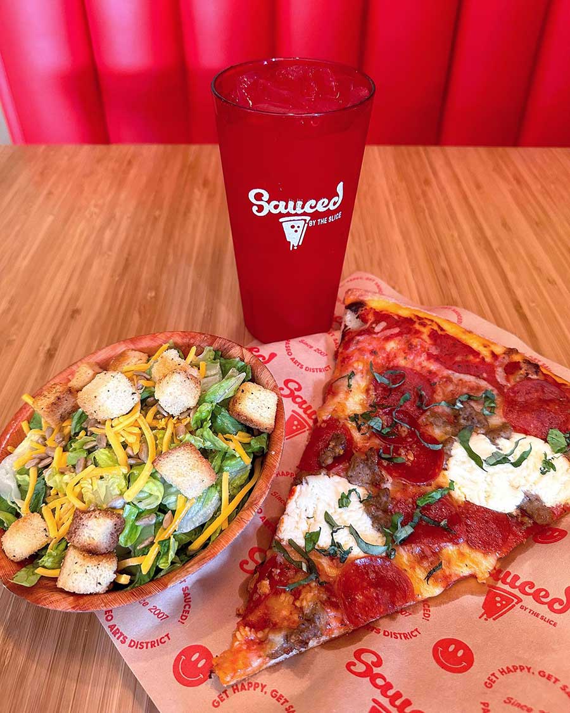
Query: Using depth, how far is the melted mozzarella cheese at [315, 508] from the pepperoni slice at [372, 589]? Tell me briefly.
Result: Roughly 51 mm.
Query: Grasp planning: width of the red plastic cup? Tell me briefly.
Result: 75 mm, roughly.
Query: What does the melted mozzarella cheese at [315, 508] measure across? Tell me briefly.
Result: I'd estimate 54 mm.
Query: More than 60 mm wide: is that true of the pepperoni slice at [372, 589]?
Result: No.
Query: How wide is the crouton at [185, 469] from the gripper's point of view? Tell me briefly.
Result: Just about 21 mm.
